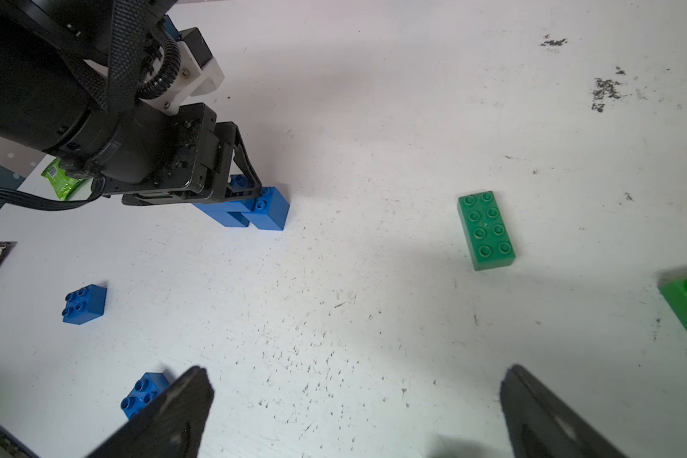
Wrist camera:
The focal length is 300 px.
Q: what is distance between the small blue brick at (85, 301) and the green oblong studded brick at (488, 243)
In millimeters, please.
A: Roughly 433 millimeters.
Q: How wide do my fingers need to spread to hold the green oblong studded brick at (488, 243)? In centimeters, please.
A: My estimate is 3.4 centimeters.
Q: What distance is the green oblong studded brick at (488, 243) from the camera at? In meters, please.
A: About 0.260 meters from the camera.
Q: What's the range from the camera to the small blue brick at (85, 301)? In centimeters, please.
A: It's roughly 33.5 centimeters from the lens.
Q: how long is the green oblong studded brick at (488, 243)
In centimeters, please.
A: Roughly 6.5 centimeters.
